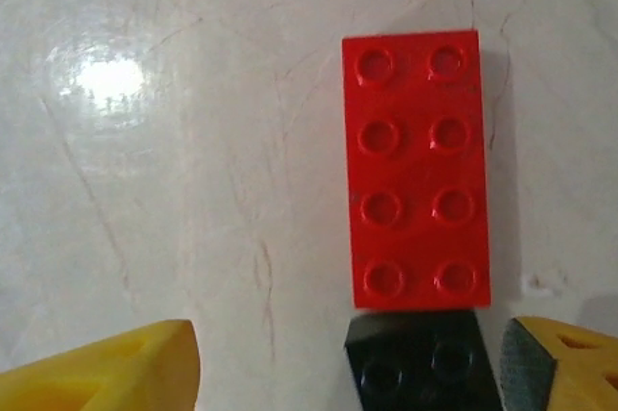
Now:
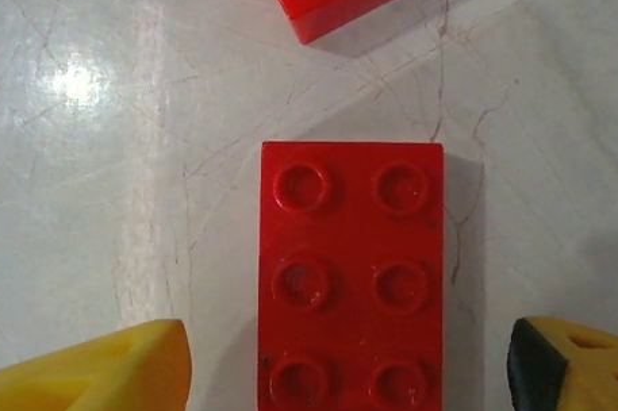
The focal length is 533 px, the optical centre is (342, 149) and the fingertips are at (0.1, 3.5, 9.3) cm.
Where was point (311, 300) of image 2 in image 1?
[386, 147]
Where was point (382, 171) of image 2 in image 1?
[432, 51]
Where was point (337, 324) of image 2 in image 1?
[406, 164]
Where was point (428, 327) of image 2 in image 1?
[473, 164]
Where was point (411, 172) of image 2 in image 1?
[454, 51]
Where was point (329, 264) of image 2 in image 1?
[398, 120]
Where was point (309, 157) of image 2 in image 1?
[378, 45]
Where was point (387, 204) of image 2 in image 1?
[438, 74]
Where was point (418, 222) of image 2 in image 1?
[461, 86]
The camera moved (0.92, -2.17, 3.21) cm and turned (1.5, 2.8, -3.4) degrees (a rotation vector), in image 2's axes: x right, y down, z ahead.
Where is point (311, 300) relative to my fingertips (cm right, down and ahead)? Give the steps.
In image 1: (386, 147)
Lens distortion: small
Without the rotation = (386, 147) rotated by (-1.5, -2.8, 3.4) degrees = (360, 163)
Disparity in y = 163 - 300 = -137 px
Pixels from centre = 163 - 149 = 14 px
Depth = (focal length * move down - pixels from centre * move ahead) / disparity = (533 * (-2.17) - 14 * 3.21) / (-137) = (-1156.61 - 44.94) / (-137) = -1201.55 / (-137) = 8.8 cm
Right of the camera = (x - centre x) * depth / focal length = (311 - 342) * 8.8 / 533 = -0.5 cm
Down from the camera = (y - centre y) * depth / focal length = (300 - 149) * 8.8 / 533 = 2.5 cm
Offset = (right, down, depth) - fingertips = (-0.5, 2.5, 8.8) - (0.1, 3.5, 9.3) = (-0.6, -1.0, -0.5) cm
If I closed now, would that point be between the fingertips? maybe
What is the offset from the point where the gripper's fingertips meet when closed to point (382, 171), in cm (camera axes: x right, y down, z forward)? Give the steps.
In image 1: (432, 51)
Lens distortion: small
Without the rotation = (432, 51) rotated by (-1.5, -2.8, 3.4) degrees = (410, 71)
Disparity in y = 71 - 171 = -100 px
Pixels from centre = 71 - 149 = -78 px
Depth = (focal length * move down - pixels from centre * move ahead) / disparity = (533 * (-2.17) - (-78) * 3.21) / (-100) = (-1156.61 - (-250.38)) / (-100) = -906.23 / (-100) = 9.1 cm
Right of the camera = (x - centre x) * depth / focal length = (382 - 342) * 9.1 / 533 = 0.7 cm
Down from the camera = (y - centre y) * depth / focal length = (171 - 149) * 9.1 / 533 = 0.4 cm
Offset = (right, down, depth) - fingertips = (0.7, 0.4, 9.1) - (0.1, 3.5, 9.3) = (0.6, -3.1, -0.2) cm
If I closed now, would that point be between the fingertips? no
